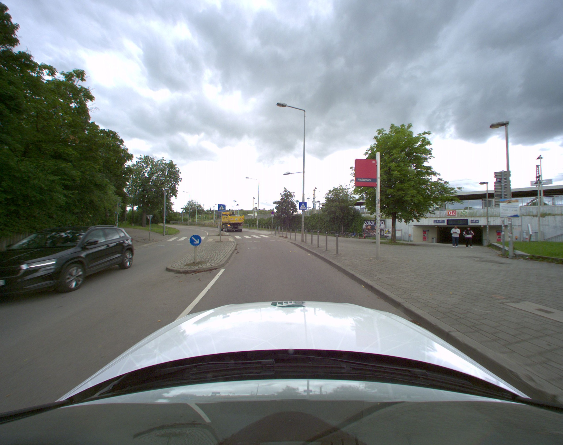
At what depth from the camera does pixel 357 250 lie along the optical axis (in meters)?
10.5

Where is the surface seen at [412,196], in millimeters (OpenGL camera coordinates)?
(11357, 2169, -18806)

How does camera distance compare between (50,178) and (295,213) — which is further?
(295,213)

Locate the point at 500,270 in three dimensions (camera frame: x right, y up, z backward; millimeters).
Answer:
(6346, -1421, -6204)

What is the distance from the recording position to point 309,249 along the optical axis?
36.2 ft

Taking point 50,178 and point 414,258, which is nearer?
point 414,258

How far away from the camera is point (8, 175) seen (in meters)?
7.47

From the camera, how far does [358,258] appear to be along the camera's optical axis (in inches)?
321

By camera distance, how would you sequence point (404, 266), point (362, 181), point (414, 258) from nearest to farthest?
point (404, 266) → point (362, 181) → point (414, 258)

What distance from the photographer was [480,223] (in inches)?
1030

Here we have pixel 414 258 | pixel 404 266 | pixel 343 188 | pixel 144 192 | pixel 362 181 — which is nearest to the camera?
pixel 404 266

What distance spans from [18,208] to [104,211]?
8357 mm

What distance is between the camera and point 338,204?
34.3 metres

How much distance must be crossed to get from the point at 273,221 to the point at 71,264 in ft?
148

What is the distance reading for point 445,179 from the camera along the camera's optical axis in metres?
17.5

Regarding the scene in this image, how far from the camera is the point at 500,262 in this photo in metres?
7.81

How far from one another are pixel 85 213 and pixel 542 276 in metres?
21.5

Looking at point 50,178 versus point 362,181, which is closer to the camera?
point 362,181

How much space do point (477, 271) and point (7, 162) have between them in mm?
15103

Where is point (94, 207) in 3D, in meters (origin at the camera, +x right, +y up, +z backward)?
(-13.85, 1.01, -15.30)

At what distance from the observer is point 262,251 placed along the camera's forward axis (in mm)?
11405

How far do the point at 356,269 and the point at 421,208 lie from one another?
1452cm

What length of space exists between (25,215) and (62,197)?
171 cm
